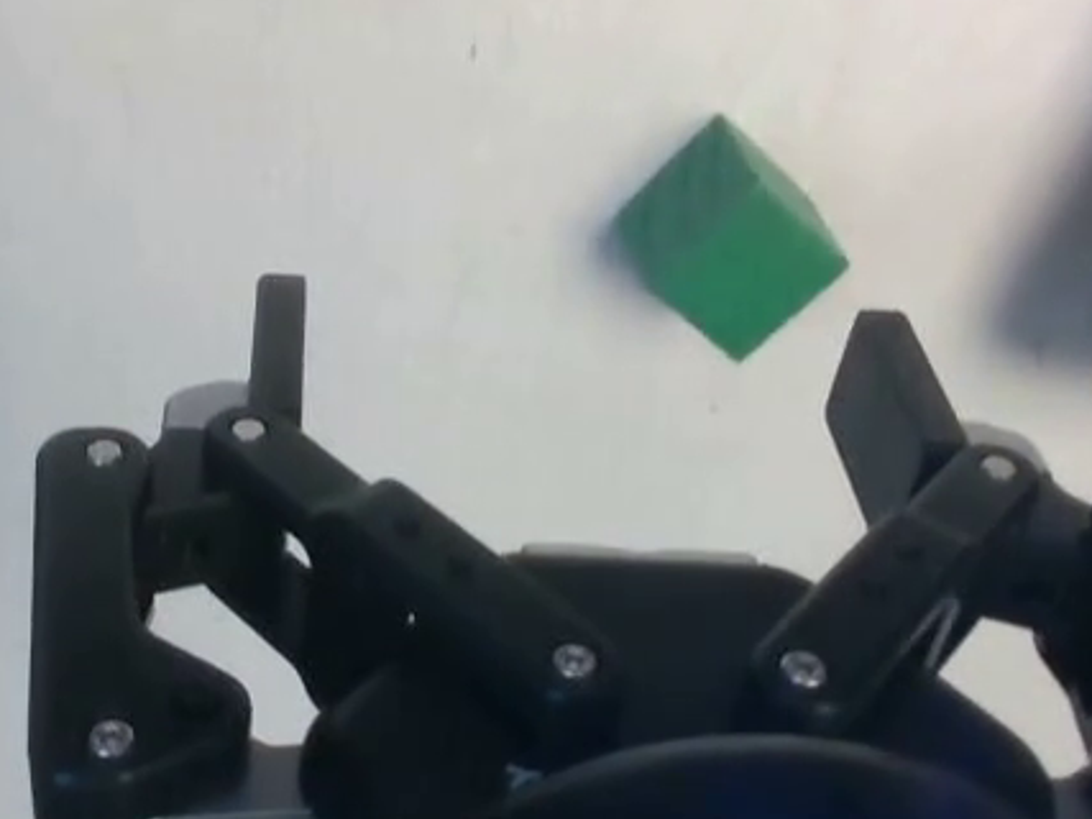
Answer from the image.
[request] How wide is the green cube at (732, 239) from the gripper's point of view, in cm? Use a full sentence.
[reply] A gripper closing on the green cube at (732, 239) needs an opening of about 7.0 centimeters.
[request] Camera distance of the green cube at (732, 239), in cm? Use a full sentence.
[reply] From the viewpoint of this photo, the green cube at (732, 239) is 50.4 centimeters away.
